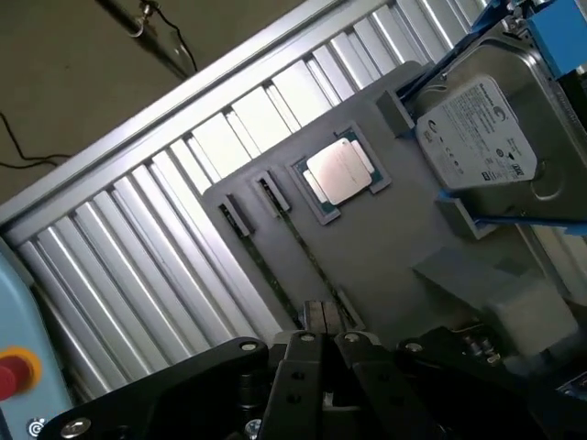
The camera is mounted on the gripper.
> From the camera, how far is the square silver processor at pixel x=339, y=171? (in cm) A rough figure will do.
28 cm.
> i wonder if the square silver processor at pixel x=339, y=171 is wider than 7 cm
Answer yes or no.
No.
